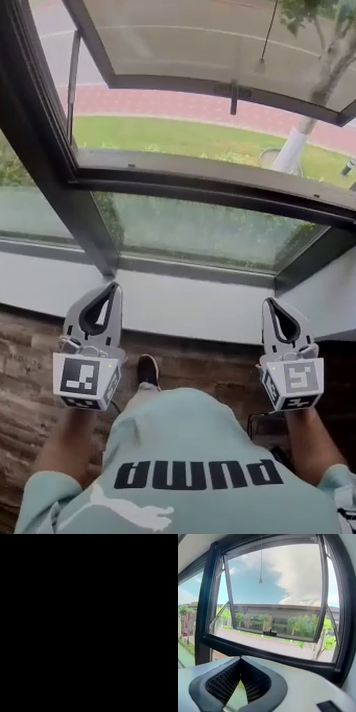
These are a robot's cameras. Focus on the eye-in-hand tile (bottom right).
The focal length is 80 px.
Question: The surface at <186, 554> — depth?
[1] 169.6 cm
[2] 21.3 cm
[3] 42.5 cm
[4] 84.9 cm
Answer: 3

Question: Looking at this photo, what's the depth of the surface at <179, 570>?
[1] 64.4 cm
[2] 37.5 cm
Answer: 1

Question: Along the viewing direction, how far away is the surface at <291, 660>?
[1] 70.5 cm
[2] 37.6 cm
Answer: 2

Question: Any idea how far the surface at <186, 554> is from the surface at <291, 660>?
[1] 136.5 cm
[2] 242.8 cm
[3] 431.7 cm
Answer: 1

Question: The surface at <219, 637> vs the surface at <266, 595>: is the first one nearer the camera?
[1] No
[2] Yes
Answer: 2

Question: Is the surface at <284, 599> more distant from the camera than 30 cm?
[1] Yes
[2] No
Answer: 1

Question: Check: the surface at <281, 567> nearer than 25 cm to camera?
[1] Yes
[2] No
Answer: 2

